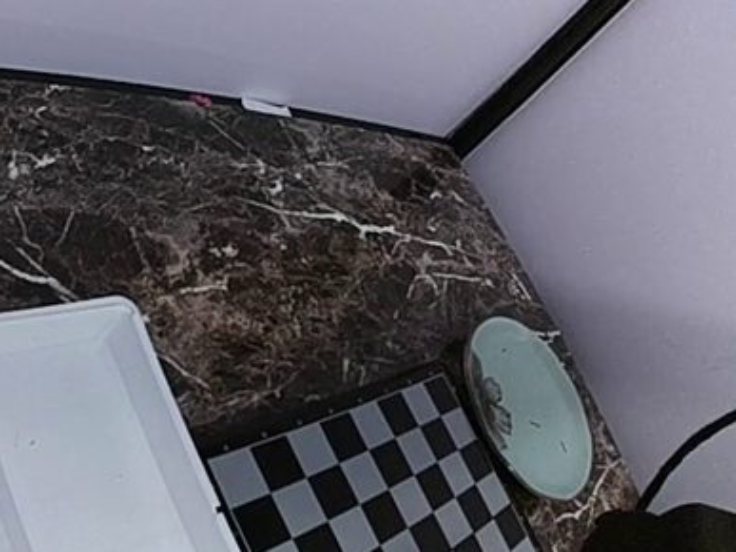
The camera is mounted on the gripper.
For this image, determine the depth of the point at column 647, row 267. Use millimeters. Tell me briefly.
Roughly 798 millimetres from the viewpoint.
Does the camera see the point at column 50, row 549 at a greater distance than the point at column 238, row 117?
no
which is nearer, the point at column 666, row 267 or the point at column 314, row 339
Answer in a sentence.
It looks like the point at column 314, row 339 is nearer.
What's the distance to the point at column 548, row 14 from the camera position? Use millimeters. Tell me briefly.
Roughly 787 millimetres from the viewpoint.
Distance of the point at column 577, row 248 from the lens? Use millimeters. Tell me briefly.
Close to 864 millimetres.
